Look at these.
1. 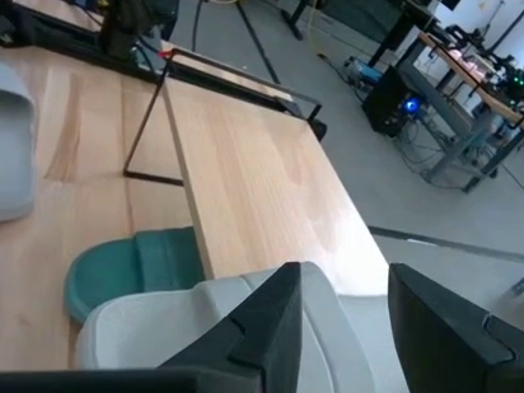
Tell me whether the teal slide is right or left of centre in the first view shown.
left
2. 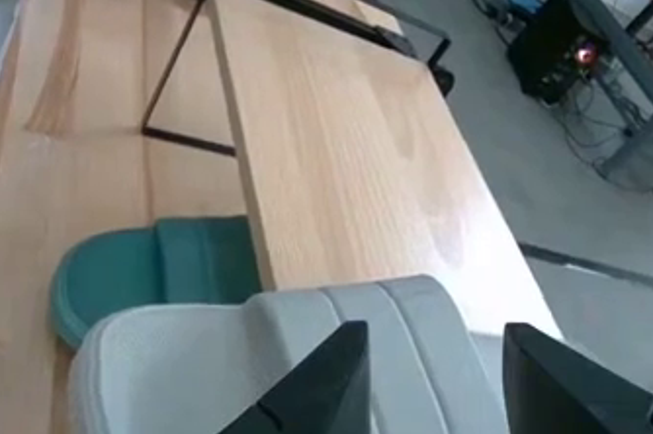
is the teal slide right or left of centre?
left
